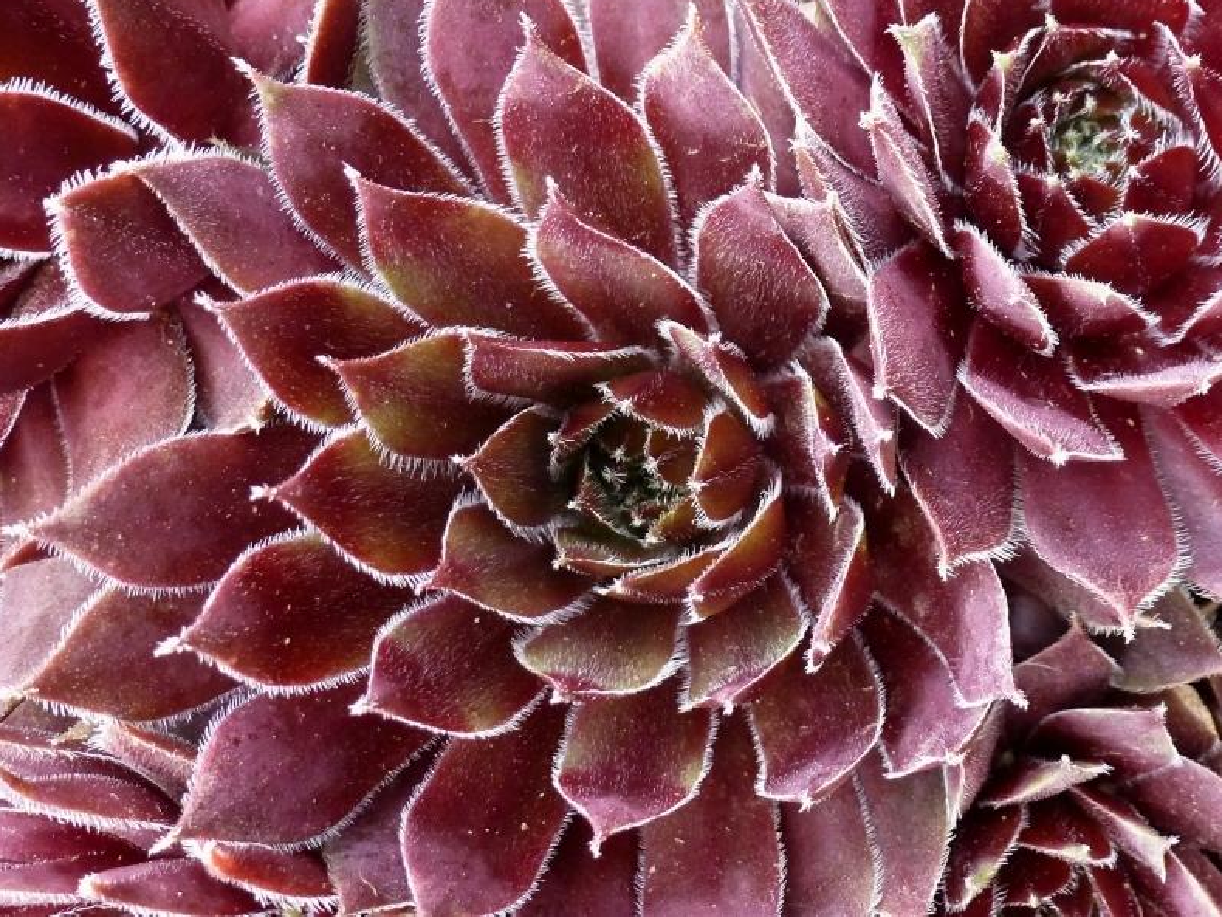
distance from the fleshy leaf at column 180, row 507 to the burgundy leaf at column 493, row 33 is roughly 4.9 cm
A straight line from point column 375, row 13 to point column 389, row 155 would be 1.4 cm long.
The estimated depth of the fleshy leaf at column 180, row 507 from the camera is 15.7 cm.
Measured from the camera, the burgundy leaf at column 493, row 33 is 16.1 cm away.
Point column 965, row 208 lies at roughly 16.3 cm from the camera.
